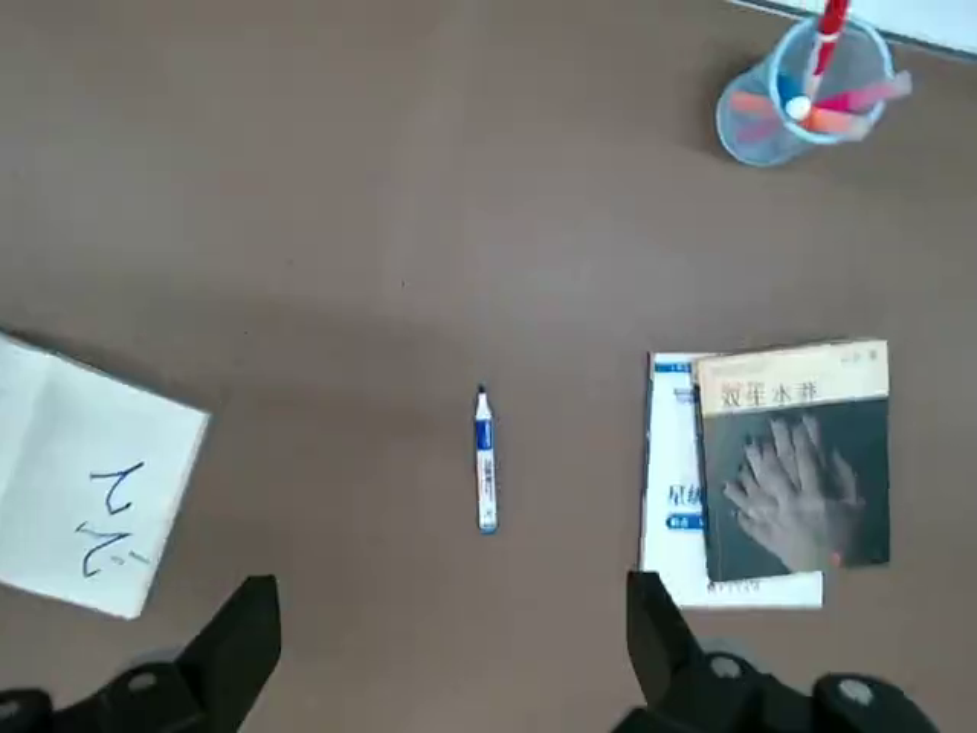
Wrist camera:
Q1. lateral delta fingertips to the white book seen at <670, 504>
A rough figure will do.
A1. Right 7 inches.

Q2. Along the approach vector, what's the offset from the TCP to the white book seen at <670, 504>? A rough figure will do.
A2. About 15 inches.

Q3. Find the distance between the marker seen at <484, 460> and the camera. A rough figure will do.
A3. About 21 inches.

Q4. Is my end effector aligned on the marker seen at <484, 460> inside 2 inches?
A4. No.

